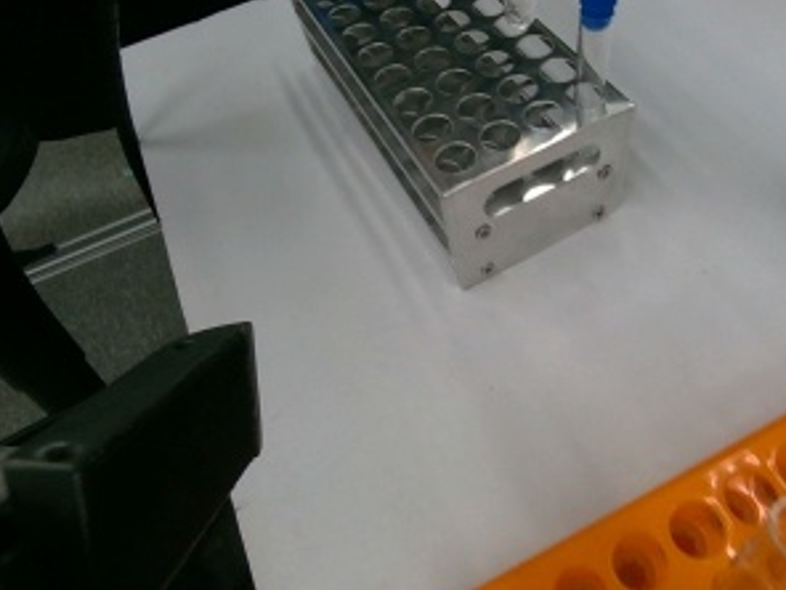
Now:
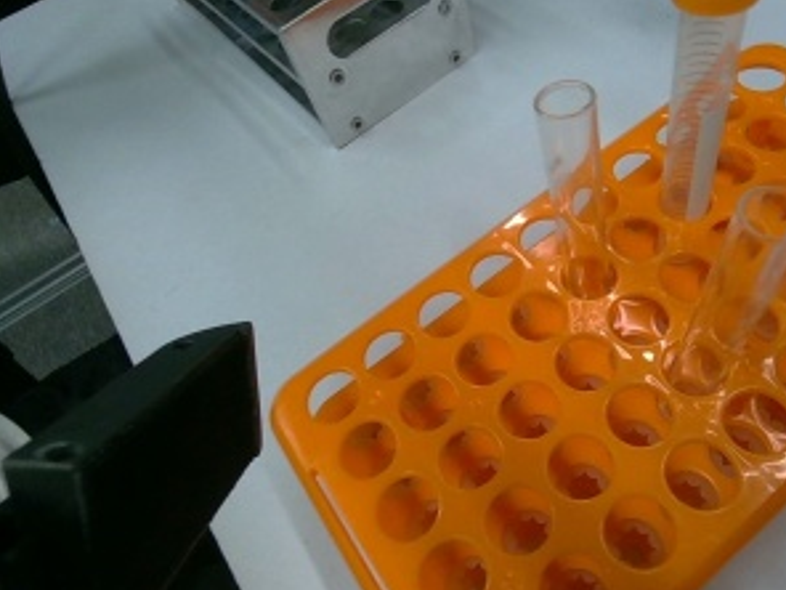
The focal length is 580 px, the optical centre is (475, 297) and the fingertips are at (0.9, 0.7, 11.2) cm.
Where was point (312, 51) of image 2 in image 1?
[466, 212]
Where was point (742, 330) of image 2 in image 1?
out of view
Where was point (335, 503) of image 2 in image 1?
out of view
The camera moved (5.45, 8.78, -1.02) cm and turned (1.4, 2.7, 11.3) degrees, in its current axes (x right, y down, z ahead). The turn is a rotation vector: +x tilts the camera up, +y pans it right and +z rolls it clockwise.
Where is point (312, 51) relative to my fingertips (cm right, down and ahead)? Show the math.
Match in image 1: (466, 212)
Lens distortion: small
Without the rotation = (466, 212) rotated by (-1.4, -2.7, -11.3) degrees = (424, 232)
Disparity in y = 232 − 51 = 181 px
Pixels from centre = 232 − 297 = -65 px
Depth = (focal length × move down − pixels from centre × move ahead) / disparity = (580 × 8.78 − (-65) × (-1.02)) / 181 = (5092.4 − 66.3) / 181 = 5026.1 / 181 = 27.8 cm
Right of the camera = (x − centre x) × depth / focal length = (312 − 475) × 27.8 / 580 = -7.8 cm
Down from the camera = (y − centre y) × depth / focal length = (51 − 297) × 27.8 / 580 = -11.8 cm
Offset = (right, down, depth) − fingertips = (-7.8, -11.8, 27.8) − (0.9, 0.7, 11.2) = (-8.7, -12.5, 16.6) cm
Between the fingers? no
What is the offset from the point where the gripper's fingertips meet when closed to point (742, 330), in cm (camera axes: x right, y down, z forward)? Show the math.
Match in image 1: out of view, so can't triangulate
Depth by eye ≈ 14.2 cm
Right of the camera = (x − centre x) × depth / focal length = (742 − 475) × 14.2 / 580 = 6.5 cm
Down from the camera = (y − centre y) × depth / focal length = (330 − 297) × 14.2 / 580 = 0.8 cm
Offset = (right, down, depth) − fingertips = (6.5, 0.8, 14.2) − (0.9, 0.7, 11.2) = (5.6, 0.1, 3.0) cm
Between the fingers? no
